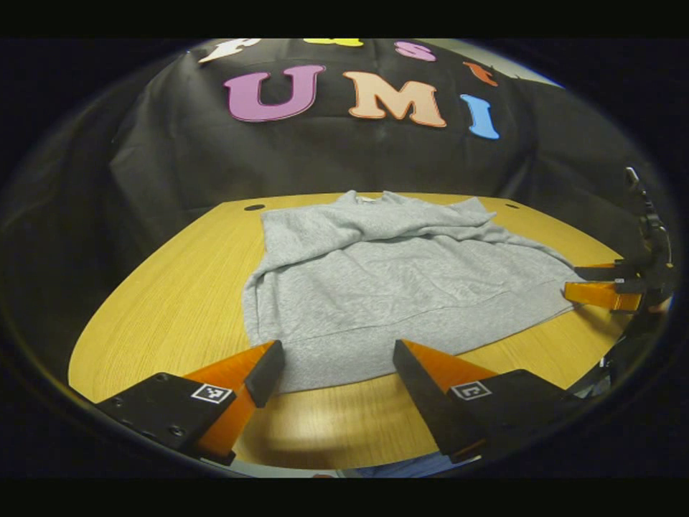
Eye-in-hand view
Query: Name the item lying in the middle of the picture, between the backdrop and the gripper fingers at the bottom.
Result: A grey sweatshirt
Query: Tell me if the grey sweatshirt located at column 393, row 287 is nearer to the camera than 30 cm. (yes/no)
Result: Yes
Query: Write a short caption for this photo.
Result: Robot grippers reach toward a sweatshirt laid out on a wooden table in front of a dark backdrop with colorful letters.
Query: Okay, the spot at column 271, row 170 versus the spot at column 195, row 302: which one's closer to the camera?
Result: The spot at column 195, row 302
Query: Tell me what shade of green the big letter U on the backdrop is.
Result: It isn't green; it's purple.
